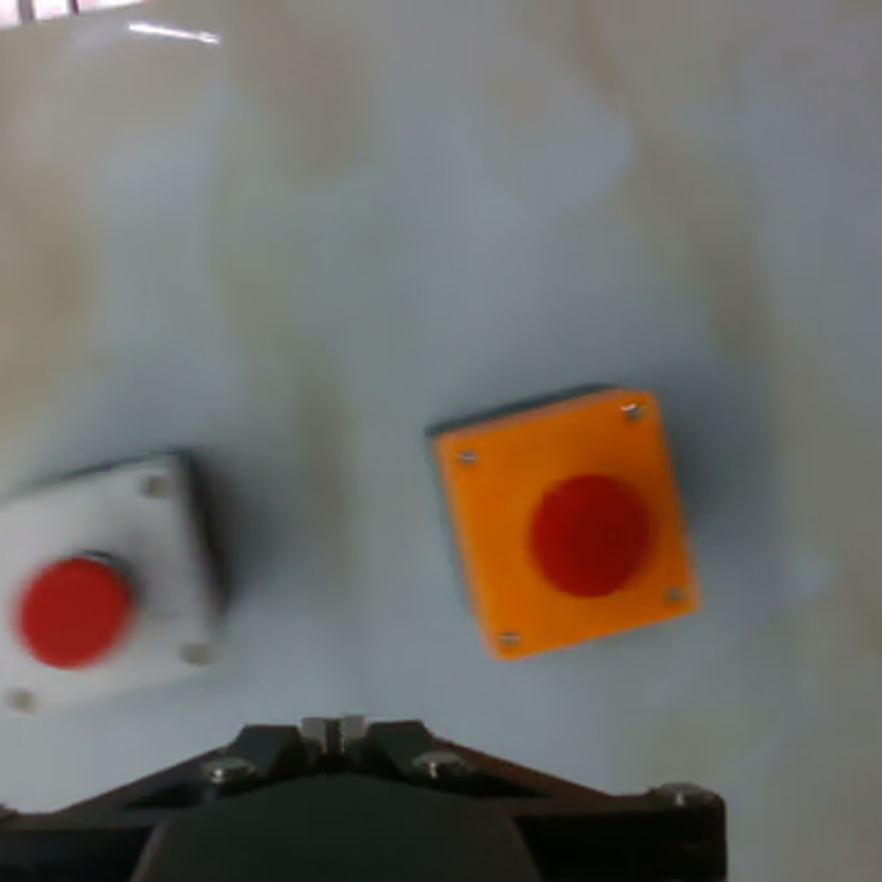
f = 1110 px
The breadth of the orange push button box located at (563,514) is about seven centimetres.
